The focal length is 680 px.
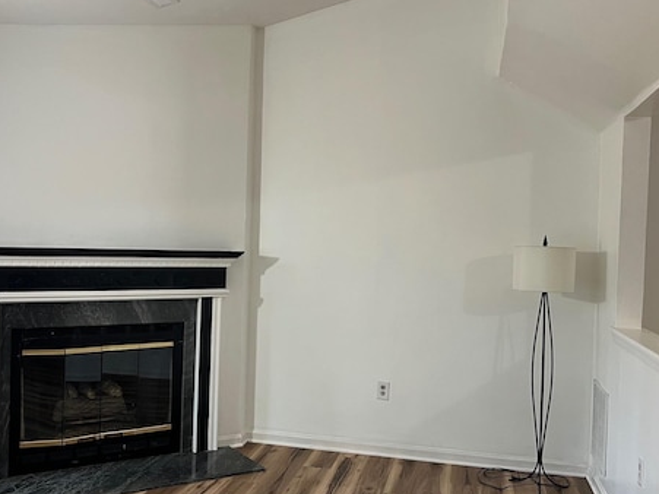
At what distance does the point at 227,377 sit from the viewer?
438cm

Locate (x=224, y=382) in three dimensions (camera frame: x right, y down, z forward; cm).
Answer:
(-68, 88, 436)

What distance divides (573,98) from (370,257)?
1.50 m

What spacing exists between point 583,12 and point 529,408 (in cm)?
238

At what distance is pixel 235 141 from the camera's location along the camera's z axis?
14.2 feet

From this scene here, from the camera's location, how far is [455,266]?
4289mm

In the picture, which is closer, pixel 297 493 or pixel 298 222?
pixel 297 493

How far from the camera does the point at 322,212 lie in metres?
4.45

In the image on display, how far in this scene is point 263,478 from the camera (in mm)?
3874

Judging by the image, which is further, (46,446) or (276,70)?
(276,70)

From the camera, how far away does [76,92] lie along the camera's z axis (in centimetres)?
397

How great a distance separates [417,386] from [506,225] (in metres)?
1.14

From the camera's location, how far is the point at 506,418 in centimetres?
423

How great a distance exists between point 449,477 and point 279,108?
2543mm

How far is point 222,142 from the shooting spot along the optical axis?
4305mm

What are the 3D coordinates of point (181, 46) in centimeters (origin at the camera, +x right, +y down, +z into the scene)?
(-92, -125, 420)

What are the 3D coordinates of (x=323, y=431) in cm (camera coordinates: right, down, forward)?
(-4, 122, 446)

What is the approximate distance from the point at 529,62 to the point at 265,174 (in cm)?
177

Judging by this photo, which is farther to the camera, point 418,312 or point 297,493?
point 418,312

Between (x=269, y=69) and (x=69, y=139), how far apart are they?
139 centimetres

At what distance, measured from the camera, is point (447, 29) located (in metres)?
4.31
